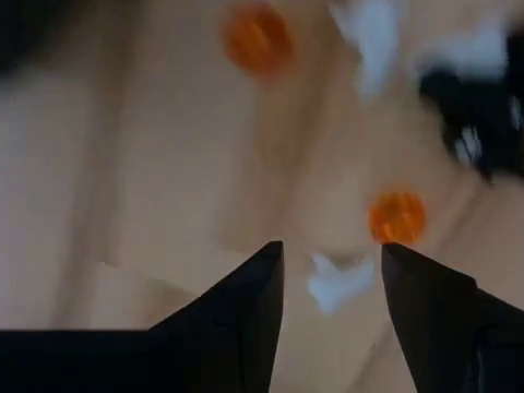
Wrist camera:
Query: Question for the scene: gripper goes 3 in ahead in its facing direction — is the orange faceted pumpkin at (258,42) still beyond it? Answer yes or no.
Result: no
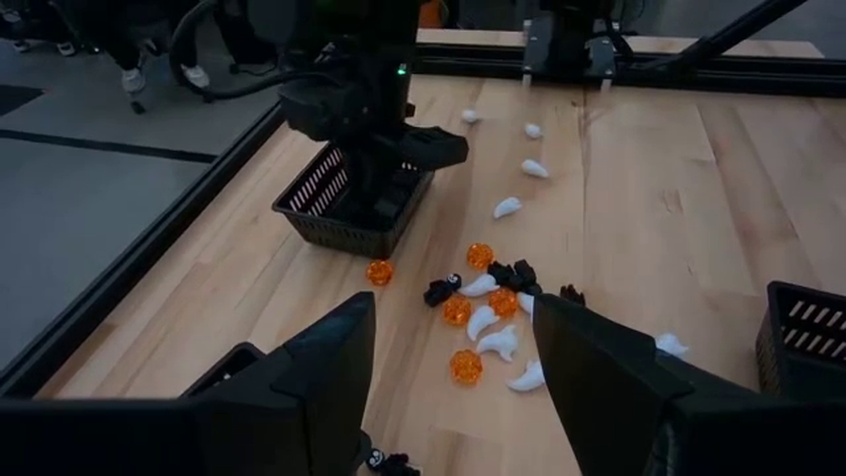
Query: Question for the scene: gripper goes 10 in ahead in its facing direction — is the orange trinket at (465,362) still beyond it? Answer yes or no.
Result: no
